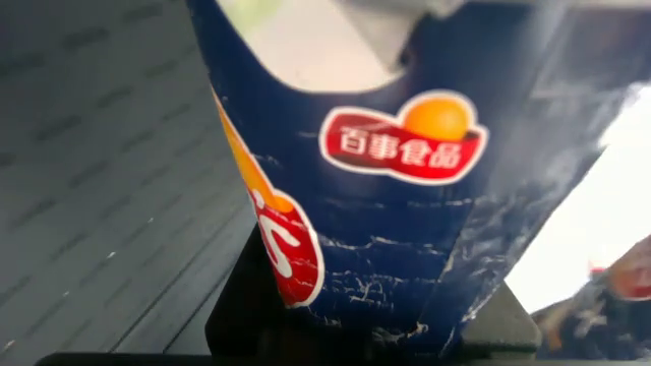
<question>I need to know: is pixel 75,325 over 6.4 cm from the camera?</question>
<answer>yes</answer>
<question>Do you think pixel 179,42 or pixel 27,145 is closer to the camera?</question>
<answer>pixel 27,145</answer>
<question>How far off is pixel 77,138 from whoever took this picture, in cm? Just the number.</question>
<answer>12.6</answer>
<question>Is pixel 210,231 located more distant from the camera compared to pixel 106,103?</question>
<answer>yes</answer>
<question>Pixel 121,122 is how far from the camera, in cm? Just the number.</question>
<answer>14.0</answer>
